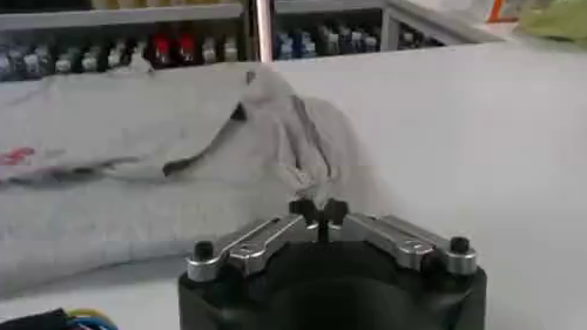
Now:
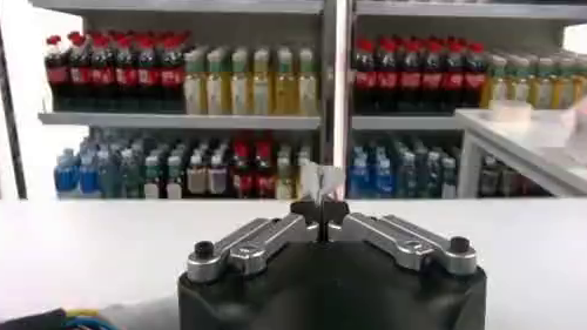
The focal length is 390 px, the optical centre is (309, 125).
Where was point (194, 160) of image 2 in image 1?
[112, 60]
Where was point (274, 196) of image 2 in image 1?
hidden
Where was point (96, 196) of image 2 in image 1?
hidden
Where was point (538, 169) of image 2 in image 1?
[447, 31]
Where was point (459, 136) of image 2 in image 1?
[379, 16]
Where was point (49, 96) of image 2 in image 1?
out of view
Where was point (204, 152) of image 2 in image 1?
[122, 51]
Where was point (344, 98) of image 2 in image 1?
out of view
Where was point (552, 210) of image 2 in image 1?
[456, 54]
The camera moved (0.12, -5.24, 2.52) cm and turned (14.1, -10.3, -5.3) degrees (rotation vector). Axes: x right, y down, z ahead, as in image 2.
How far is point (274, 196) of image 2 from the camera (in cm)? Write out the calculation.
Same point in image 1: hidden, so can't triangulate
Estimated depth ≈ 129.1 cm
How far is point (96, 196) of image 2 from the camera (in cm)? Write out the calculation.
Same point in image 1: hidden, so can't triangulate
Estimated depth ≈ 127.7 cm
